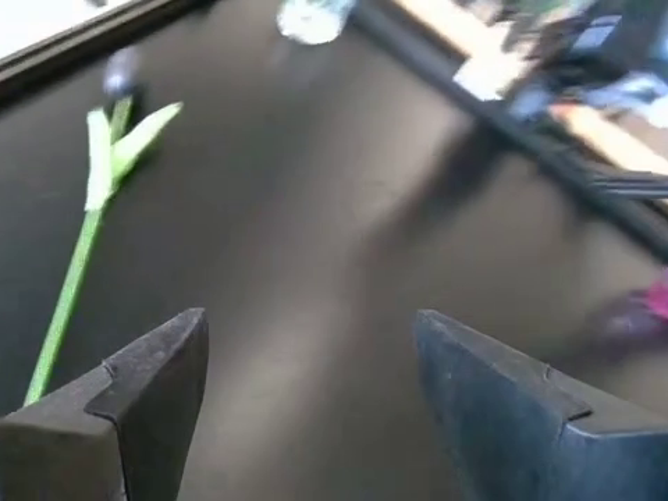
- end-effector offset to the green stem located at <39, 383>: left: 15.7 centimetres, down: 11.4 centimetres, forward: 13.6 centimetres
